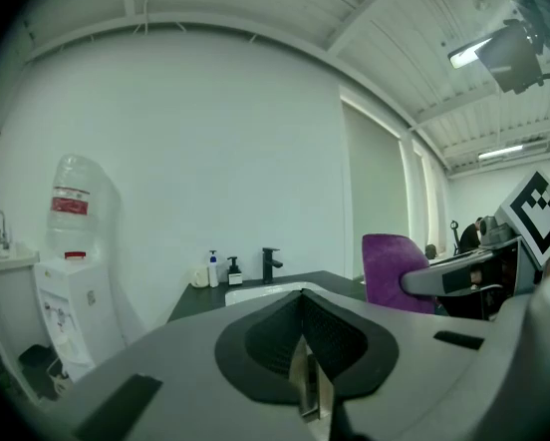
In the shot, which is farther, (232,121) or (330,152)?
(330,152)

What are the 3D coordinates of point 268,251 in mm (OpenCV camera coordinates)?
(-37, 172, 818)

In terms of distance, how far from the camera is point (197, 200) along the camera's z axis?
0.786m

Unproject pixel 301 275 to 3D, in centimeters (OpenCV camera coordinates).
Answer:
(16.5, 35.9, 93.1)

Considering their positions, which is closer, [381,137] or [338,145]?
[338,145]

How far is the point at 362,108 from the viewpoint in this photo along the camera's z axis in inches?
59.44

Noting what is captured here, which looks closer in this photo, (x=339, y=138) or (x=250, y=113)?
(x=250, y=113)

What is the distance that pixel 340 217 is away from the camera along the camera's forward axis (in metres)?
1.103

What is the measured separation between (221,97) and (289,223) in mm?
980

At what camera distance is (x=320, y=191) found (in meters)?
1.050

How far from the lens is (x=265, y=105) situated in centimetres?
93.4

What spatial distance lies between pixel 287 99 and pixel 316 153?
0.507m

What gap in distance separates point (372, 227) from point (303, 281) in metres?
1.150

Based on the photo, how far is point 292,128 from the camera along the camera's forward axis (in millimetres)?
996

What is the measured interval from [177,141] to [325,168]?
101.3 centimetres

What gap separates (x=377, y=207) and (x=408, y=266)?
5.705 ft

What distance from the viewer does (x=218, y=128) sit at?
828 millimetres

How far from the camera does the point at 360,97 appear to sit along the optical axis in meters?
1.350

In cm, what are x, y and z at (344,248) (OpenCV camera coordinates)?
(54.4, 23.0, 110.6)

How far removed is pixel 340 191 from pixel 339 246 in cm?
44.6

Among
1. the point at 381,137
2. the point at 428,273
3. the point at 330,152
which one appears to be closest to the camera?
the point at 428,273

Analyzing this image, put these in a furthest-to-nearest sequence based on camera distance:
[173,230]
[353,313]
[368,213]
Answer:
[368,213] > [173,230] > [353,313]

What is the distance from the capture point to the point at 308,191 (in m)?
1.016
